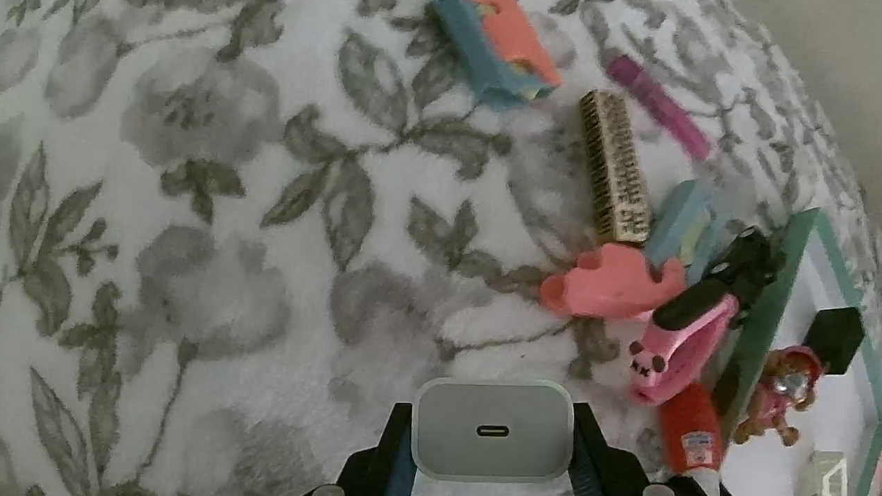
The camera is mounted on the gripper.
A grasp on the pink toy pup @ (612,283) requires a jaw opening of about 3.2 cm.
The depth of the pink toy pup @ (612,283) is 17.2 cm.
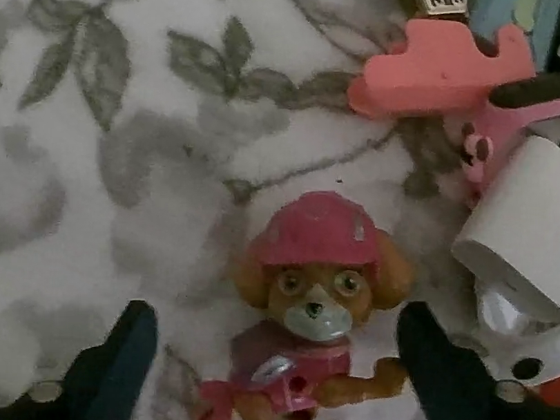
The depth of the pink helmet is 10.2 cm.
